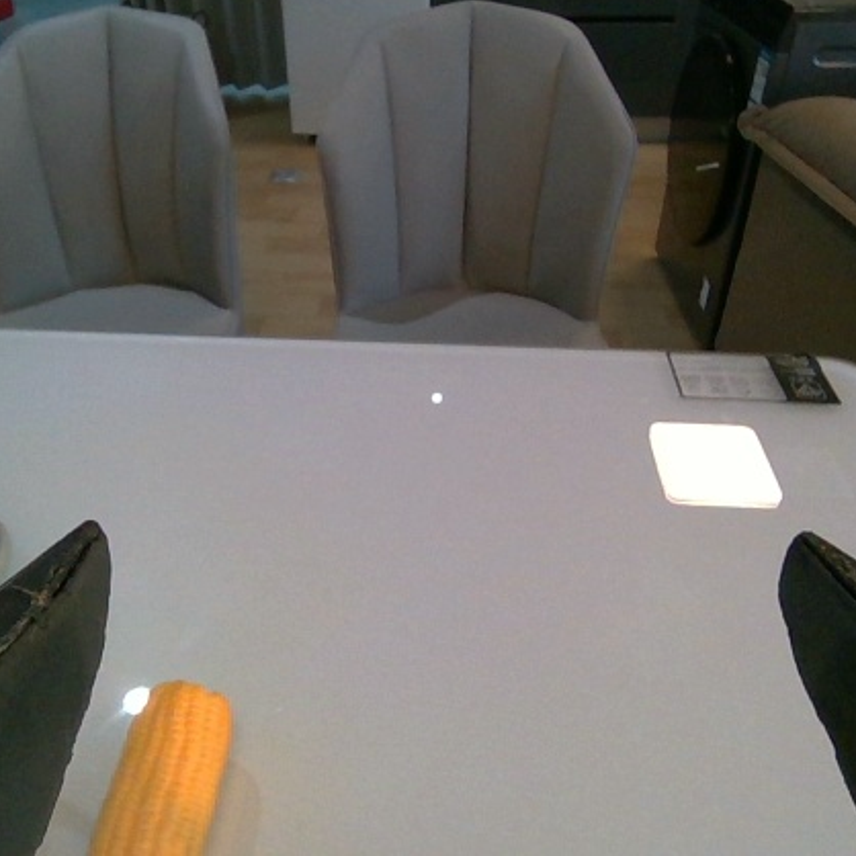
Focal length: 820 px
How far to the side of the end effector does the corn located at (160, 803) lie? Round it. 11 cm left.
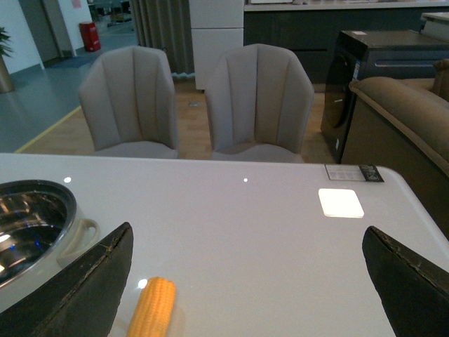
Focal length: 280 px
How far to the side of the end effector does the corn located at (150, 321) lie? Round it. 10 cm left.
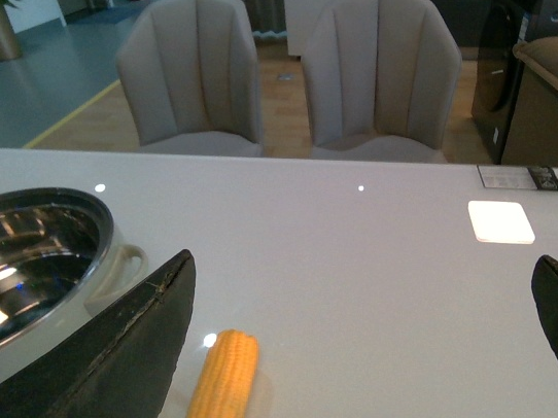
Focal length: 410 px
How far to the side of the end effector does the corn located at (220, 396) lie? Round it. 10 cm left.
